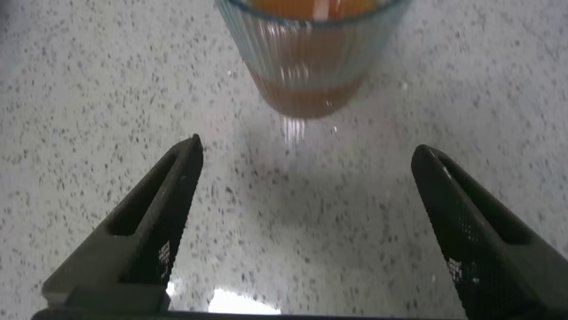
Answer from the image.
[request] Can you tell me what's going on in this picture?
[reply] Two dark gripper fingers reach over a speckled, shiny surface toward a clear cup with something orange-brown in it.
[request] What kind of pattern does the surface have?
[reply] It is pale with lots of small dark speckles.
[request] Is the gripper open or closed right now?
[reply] The gripper is open, with its two fingers spread wide apart.
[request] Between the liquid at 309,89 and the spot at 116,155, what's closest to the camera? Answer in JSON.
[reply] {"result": "liquid at 309,89"}
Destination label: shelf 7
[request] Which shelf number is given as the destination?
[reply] The destination is shelf 7.
